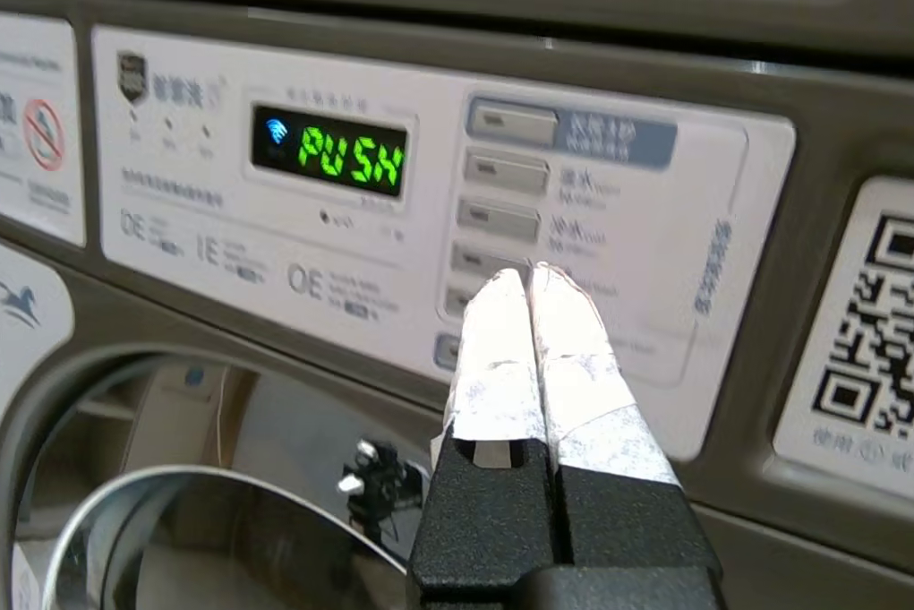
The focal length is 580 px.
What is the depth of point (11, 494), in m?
0.42
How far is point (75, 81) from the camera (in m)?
0.27
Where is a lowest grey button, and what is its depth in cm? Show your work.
Location: (491, 216)
Edges: (460, 208), (538, 227)
Size in the image = sqrt((538 - 460)^2 + (227 - 208)^2) = 80 px
Real size ≈ 2.8 cm
Distance from the camera = focal length * real size / size in the image = 580 * 2.8 / 80 = 20.3 cm
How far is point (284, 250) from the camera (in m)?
0.23
